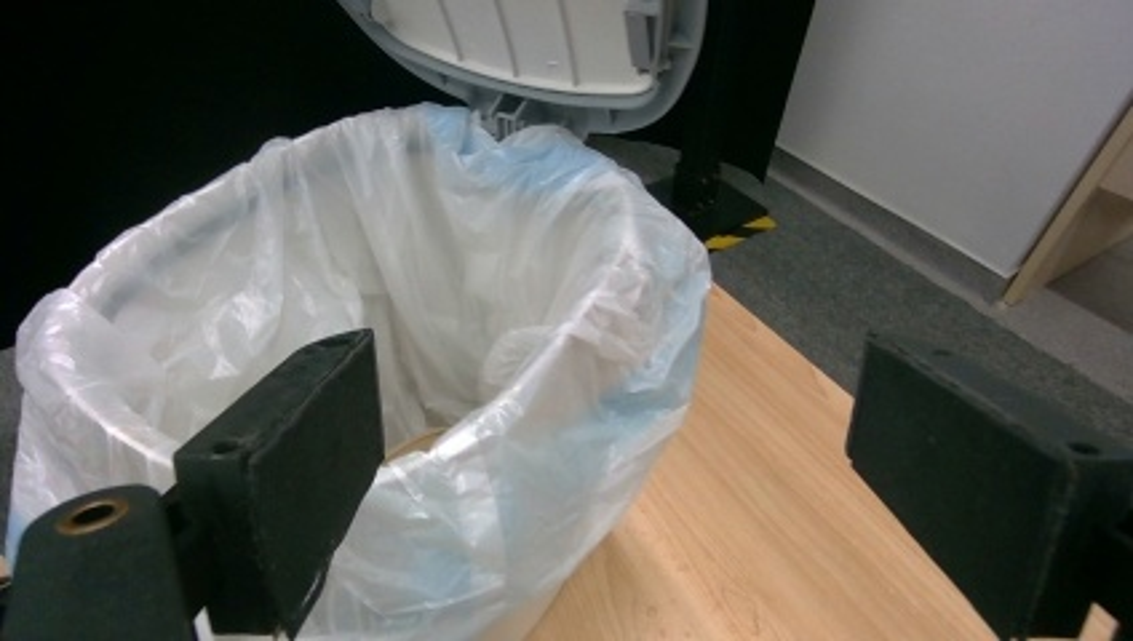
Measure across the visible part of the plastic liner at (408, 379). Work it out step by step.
Physical span ≈ 24.1 cm
Edge pixels: (36, 305), (673, 432)
Span in the image = √((673 − 36)² + (432 − 305)²) = 650 px
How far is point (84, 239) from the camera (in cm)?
78.8
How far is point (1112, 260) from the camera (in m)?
1.468
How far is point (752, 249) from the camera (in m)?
1.566
